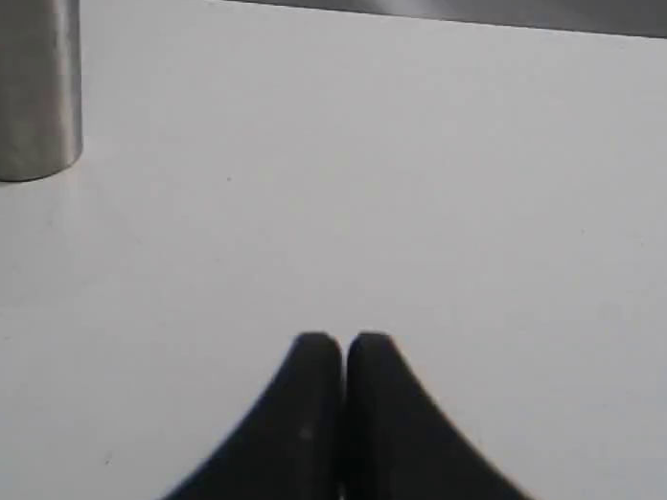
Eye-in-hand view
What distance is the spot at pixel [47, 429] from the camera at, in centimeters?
The z-distance from the camera to the spot at pixel [47, 429] is 32.2 centimeters.
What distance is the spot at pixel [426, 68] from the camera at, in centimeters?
The z-distance from the camera to the spot at pixel [426, 68] is 60.7 centimeters.
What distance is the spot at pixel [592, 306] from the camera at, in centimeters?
The z-distance from the camera to the spot at pixel [592, 306] is 40.9 centimeters.
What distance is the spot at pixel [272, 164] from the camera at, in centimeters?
The z-distance from the camera to the spot at pixel [272, 164] is 48.6 centimeters.
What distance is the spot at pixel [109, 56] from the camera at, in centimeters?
The z-distance from the camera to the spot at pixel [109, 56] is 57.8 centimeters.
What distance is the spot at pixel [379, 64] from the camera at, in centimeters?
The z-distance from the camera to the spot at pixel [379, 64] is 60.6 centimeters.
